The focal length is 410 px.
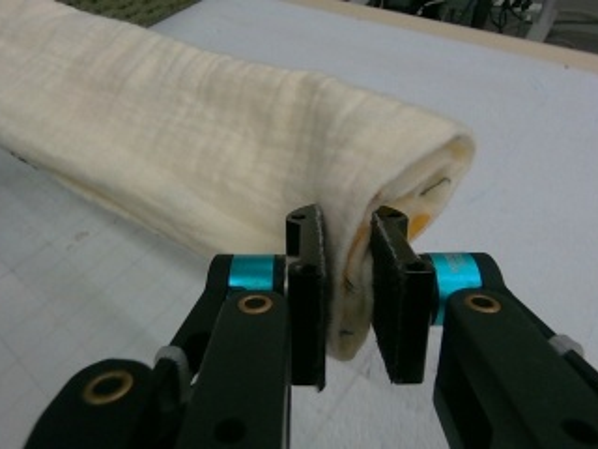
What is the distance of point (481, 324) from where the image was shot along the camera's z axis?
2.46 inches

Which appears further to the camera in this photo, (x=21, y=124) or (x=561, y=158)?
(x=561, y=158)

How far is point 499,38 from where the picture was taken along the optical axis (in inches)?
14.77

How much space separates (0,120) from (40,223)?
0.121 m

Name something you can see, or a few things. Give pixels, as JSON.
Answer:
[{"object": "folded cloth", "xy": [185, 141]}]

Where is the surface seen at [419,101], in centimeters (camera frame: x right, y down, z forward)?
(9.3, -9.4, 31.1)

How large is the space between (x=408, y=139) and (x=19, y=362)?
21.0 cm

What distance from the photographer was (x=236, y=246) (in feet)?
0.420

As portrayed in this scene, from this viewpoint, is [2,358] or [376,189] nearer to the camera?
[376,189]

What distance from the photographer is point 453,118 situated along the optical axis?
0.295 metres

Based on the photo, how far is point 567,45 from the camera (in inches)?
62.12

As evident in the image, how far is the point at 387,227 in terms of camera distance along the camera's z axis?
0.301ft

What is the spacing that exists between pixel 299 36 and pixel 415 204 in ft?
1.086

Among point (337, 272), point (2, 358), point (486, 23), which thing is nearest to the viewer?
point (337, 272)

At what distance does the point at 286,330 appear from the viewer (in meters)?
0.062

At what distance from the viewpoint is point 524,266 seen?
0.208 m

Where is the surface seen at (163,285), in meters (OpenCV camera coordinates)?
(-0.074, 0.033, 0.221)

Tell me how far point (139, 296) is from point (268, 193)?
0.132 metres
